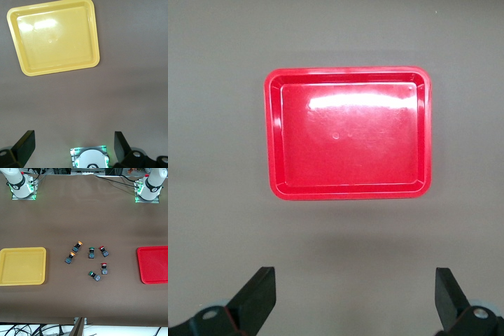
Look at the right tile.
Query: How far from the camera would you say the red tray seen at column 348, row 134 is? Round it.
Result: approximately 58 cm
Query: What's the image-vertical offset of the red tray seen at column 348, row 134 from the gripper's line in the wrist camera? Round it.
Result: up 10 cm
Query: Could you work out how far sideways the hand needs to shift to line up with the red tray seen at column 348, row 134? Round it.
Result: left 4 cm
